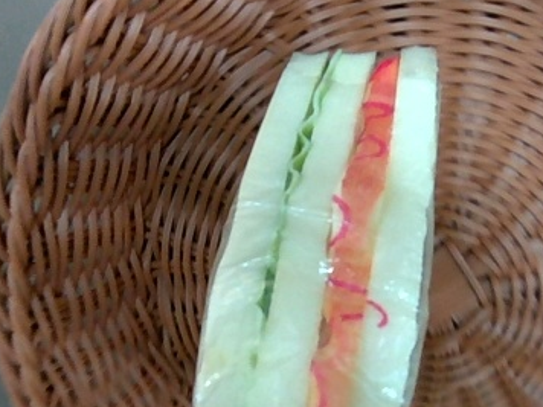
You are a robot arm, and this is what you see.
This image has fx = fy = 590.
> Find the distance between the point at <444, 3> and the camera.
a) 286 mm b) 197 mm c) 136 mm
b
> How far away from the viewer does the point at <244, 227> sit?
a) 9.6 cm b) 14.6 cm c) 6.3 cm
b
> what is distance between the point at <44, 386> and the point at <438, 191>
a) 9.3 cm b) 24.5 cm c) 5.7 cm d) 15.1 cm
d
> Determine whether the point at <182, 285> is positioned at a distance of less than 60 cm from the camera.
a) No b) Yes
b
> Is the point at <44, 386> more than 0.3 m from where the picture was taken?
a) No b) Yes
a
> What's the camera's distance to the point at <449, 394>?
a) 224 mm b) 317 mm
a
